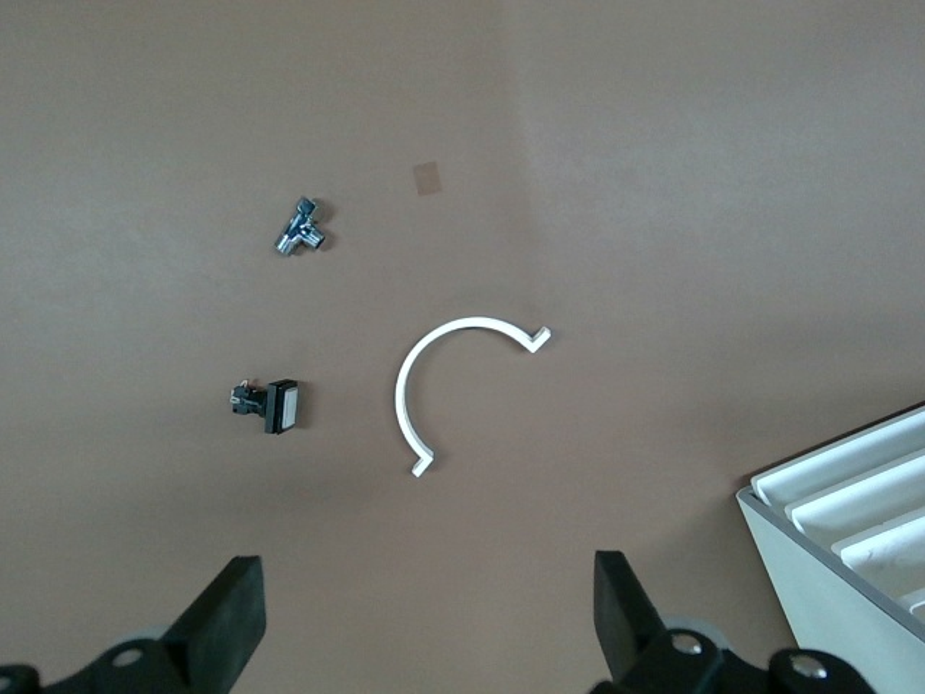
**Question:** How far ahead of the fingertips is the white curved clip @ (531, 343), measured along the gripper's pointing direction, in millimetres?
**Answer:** 394

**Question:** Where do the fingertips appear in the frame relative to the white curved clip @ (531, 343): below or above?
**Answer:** below

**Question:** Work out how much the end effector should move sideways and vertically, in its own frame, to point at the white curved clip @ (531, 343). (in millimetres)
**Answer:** 73 to the right and 38 up

